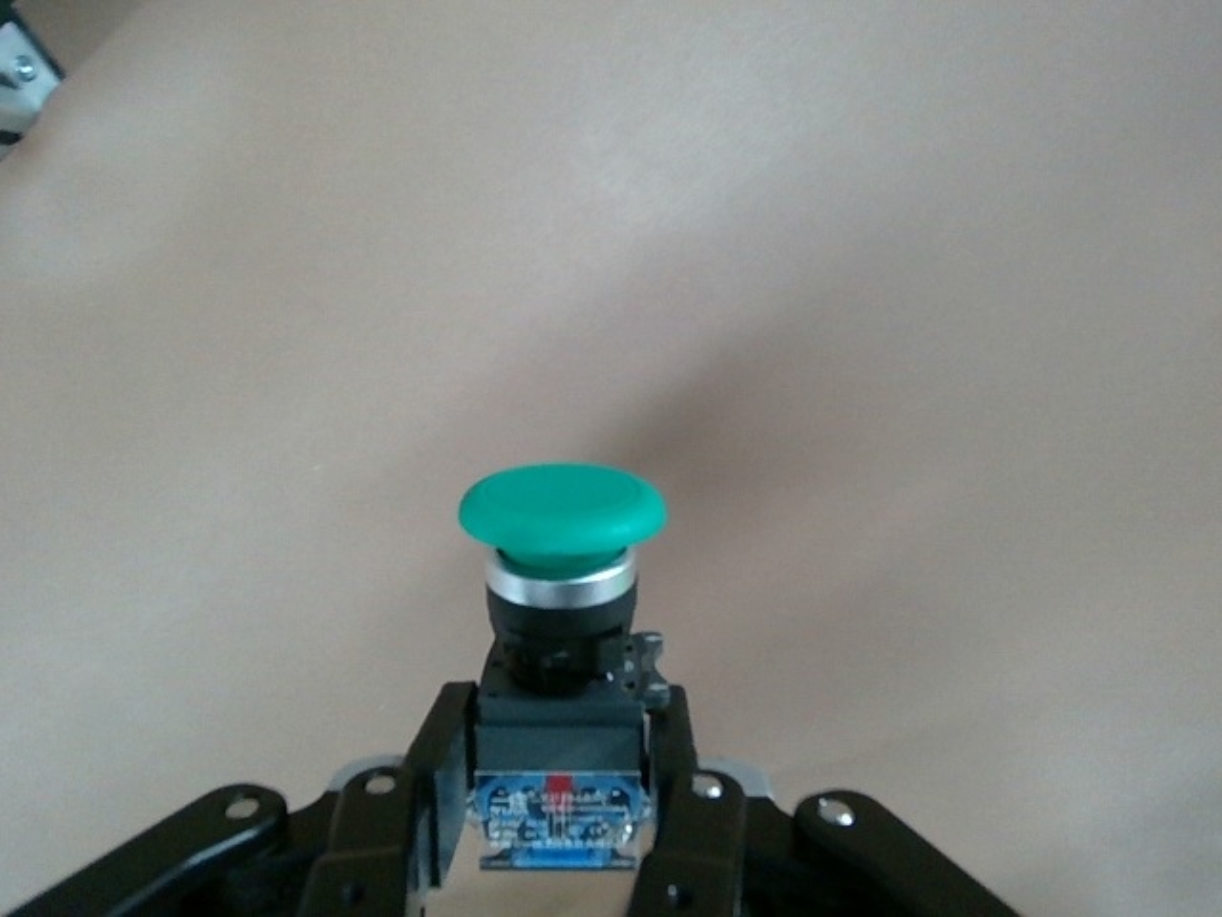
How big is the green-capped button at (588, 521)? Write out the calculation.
Actual size ≈ 3.9 cm
Edge pixels: (461, 521), (665, 521)
Size in pixels = 665 − 461 = 204 px
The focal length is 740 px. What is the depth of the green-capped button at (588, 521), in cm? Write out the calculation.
Depth = focal length × actual size ÷ size in pixels = 740 × 3.9 ÷ 204 = 14.1 cm
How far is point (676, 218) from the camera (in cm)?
38.6
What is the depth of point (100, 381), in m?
0.433
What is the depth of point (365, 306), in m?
0.410
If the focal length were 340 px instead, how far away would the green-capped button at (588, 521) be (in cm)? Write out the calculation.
Depth = focal length × actual size ÷ size in pixels = 340 × 3.9 ÷ 204 = 6.5 cm
